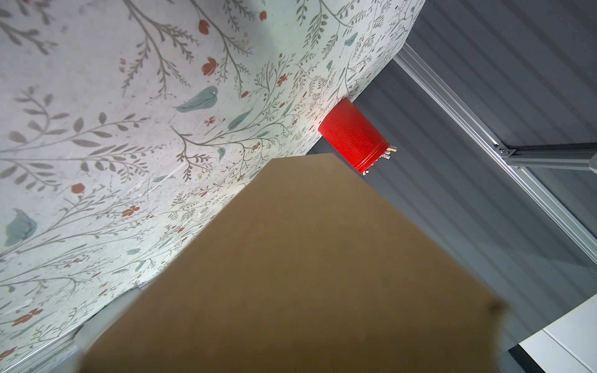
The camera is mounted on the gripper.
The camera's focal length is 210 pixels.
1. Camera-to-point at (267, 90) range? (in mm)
209
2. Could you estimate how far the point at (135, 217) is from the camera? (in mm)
196
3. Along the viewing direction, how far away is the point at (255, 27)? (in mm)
139
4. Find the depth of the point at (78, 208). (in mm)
137
